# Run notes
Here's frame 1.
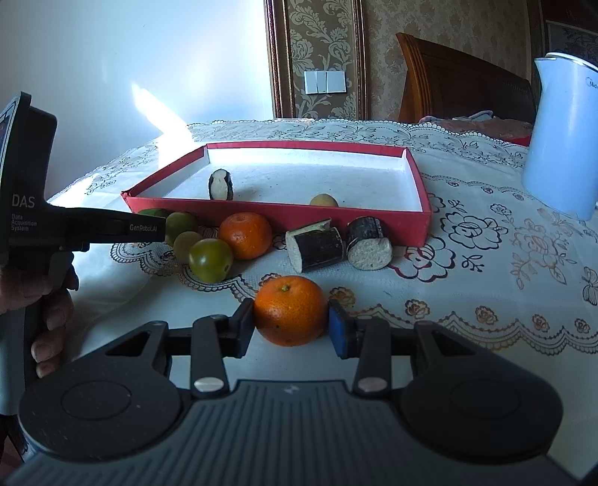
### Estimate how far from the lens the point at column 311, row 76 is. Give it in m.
About 0.901 m

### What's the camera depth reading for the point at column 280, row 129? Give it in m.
About 0.618 m

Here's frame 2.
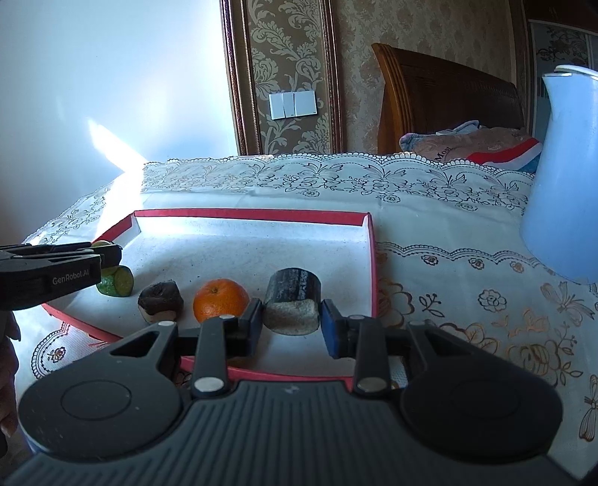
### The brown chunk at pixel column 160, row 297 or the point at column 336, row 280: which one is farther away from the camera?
The point at column 336, row 280

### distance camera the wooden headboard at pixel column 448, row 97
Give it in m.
About 1.129 m

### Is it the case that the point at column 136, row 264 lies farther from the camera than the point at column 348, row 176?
No

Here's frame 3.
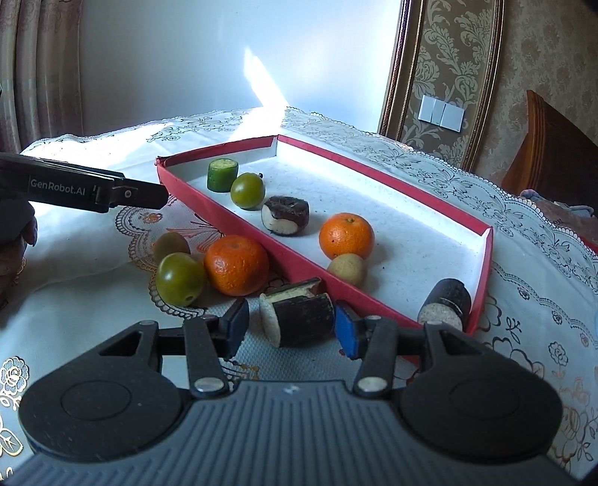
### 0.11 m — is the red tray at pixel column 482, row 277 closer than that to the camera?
No

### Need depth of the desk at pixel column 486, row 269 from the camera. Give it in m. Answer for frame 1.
About 0.185 m

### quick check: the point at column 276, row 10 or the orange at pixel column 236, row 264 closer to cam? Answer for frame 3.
The orange at pixel column 236, row 264

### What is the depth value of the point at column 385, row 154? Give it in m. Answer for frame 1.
About 0.357 m

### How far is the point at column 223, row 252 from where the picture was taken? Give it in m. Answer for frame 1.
About 0.197 m

